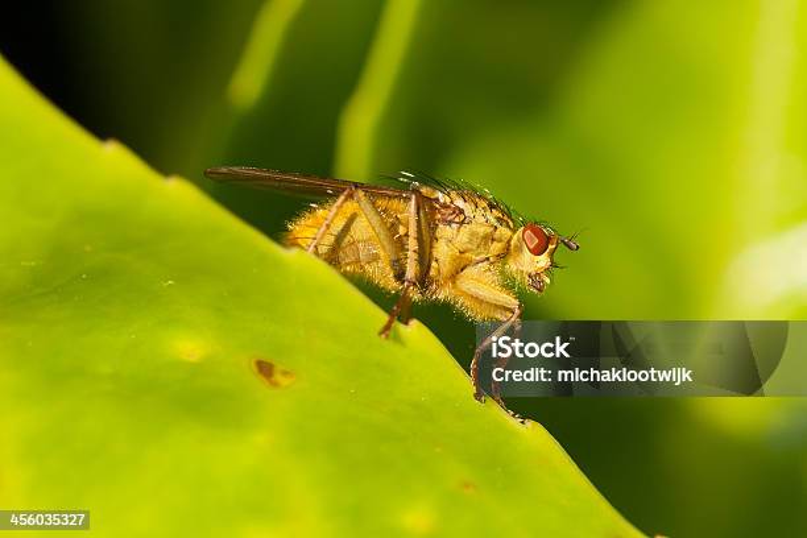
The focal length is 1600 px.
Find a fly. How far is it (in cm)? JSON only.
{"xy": [421, 243], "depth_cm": 4.6}
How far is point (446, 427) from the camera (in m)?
0.03
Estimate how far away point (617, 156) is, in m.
0.04
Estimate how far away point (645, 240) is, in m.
0.04
